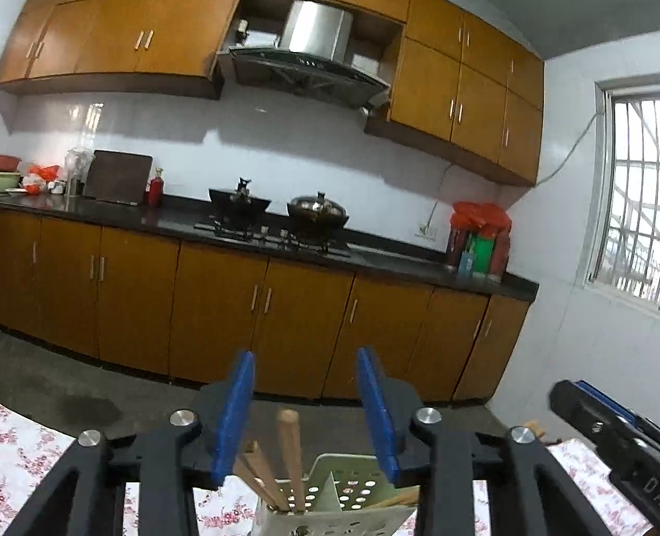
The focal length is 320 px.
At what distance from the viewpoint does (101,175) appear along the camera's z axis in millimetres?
1494

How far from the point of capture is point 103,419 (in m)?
0.981

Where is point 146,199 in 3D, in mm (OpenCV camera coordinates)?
(-1059, -404, 1619)

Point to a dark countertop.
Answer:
(110, 210)

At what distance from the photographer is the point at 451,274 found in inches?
69.51

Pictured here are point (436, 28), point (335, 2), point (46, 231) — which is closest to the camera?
point (46, 231)

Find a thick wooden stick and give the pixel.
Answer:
(291, 450)

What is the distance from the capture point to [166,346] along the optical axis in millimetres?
1312

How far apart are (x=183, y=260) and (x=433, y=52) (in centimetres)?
170.6

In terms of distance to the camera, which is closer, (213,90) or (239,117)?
(213,90)

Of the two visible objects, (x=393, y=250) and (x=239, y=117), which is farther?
(x=393, y=250)

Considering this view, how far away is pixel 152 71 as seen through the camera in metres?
1.190

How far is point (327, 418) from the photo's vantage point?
4.858ft

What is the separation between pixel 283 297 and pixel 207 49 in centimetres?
127.2

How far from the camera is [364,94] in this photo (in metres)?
1.526

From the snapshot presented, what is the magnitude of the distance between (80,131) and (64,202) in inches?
24.51

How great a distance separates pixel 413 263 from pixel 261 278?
35.36 inches

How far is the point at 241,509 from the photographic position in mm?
290

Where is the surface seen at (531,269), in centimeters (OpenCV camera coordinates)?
(128.3, 0.0, 176.1)
